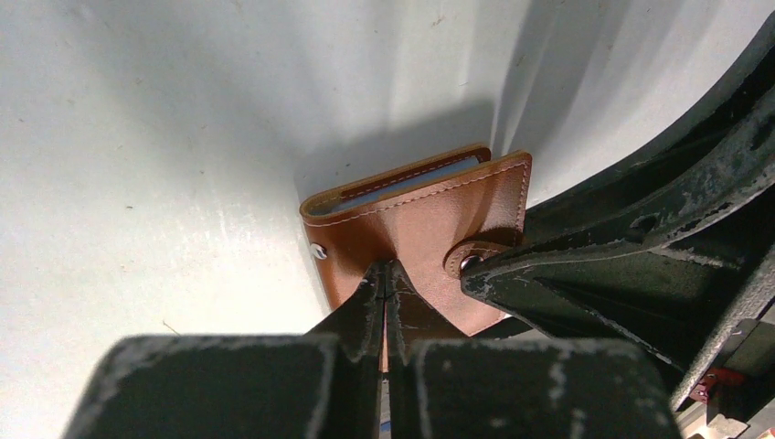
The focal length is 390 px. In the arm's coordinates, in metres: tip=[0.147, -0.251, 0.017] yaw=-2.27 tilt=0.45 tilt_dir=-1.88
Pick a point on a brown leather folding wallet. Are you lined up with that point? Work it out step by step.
Brown leather folding wallet: at (434, 214)
Where the gripper would land: (374, 250)
Offset right in the picture ~ 0.019 m
Offset up in the picture ~ 0.020 m
Picture right, in the arm's axes = (cos(yaw), sin(yaw)) = (cos(-2.27), sin(-2.27)) = (-0.644, -0.765)
Picture up, in the arm's axes = (-sin(yaw), cos(yaw)) = (0.765, -0.644)
Move = offset right * picture right + offset up * picture up = 0.019 * (-0.644, -0.765) + 0.020 * (0.765, -0.644) = (0.003, -0.027) m
Goal = tip + move = (0.147, -0.251) + (0.003, -0.027) = (0.150, -0.278) m
Length of the move = sqrt(0.003**2 + (-0.027)**2) = 0.027 m
Lined up (within 0.02 m)? 0.027 >= 0.02, so no
